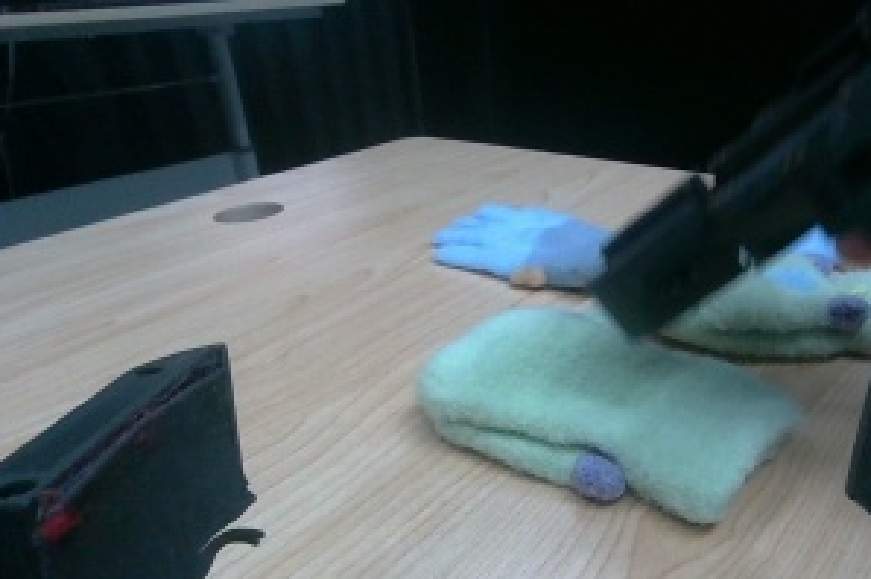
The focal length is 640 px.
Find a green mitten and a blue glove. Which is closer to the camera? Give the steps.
Green mitten: at (612, 416), depth ≈ 19.3 cm
Blue glove: at (524, 244), depth ≈ 34.8 cm
Comparison: 19.3 < 34.8
Answer: green mitten
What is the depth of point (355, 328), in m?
0.295
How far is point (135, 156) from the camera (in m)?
1.640
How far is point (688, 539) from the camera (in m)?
0.173
